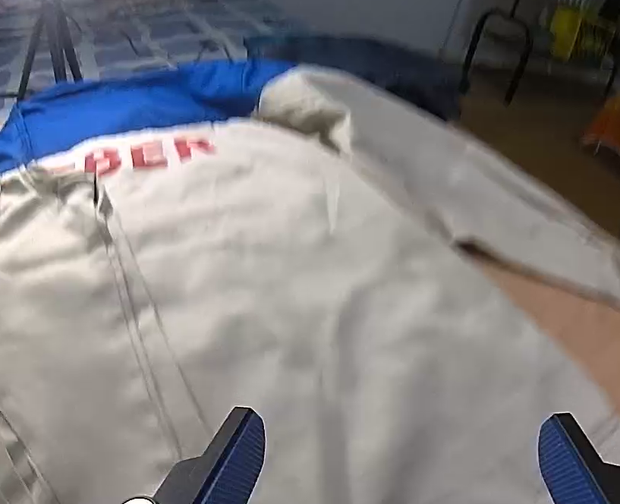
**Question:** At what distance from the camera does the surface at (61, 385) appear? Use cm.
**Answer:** 25.9cm

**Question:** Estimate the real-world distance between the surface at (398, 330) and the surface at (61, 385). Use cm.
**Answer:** 24.1cm

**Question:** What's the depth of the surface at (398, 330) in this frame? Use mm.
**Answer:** 340mm

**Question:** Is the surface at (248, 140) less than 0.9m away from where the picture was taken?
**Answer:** yes

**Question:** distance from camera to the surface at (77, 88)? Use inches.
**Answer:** 23.2in

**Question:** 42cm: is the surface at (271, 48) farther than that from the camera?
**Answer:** yes

